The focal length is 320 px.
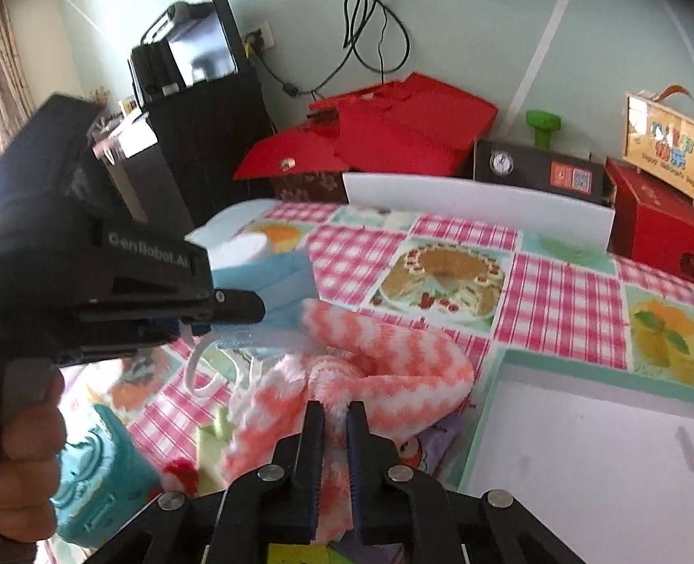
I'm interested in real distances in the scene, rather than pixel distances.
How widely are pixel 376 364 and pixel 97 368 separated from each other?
1.105 ft

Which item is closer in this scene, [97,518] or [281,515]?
[281,515]

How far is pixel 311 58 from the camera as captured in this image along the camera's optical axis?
0.680 m

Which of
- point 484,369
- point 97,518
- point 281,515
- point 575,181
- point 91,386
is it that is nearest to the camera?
point 281,515

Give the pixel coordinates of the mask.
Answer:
(273, 280)

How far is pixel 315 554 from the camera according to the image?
0.112 metres

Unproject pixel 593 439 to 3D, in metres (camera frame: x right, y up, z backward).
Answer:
(0.161, -0.093, -0.143)

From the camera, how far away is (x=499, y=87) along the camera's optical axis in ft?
1.706

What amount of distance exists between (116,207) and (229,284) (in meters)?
0.644

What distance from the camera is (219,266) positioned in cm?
20.1

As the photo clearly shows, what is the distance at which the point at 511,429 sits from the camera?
0.168 meters

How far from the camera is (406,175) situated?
445 mm

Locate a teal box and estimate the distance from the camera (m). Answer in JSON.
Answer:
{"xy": [88, 475], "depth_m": 0.103}

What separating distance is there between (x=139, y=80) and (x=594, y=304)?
34.64 inches

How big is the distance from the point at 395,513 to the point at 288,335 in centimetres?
11.4

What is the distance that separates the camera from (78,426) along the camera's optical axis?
13.1 cm

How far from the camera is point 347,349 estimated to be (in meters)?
0.155

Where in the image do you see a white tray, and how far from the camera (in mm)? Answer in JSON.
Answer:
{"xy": [588, 454], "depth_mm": 137}

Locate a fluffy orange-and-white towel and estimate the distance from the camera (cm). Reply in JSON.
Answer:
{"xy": [378, 354], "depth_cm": 15.2}

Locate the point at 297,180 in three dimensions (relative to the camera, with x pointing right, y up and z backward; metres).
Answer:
(-0.110, 0.237, -0.717)

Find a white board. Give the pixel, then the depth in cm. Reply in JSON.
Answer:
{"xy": [473, 207], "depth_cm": 40.3}

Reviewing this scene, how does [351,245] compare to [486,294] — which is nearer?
[486,294]
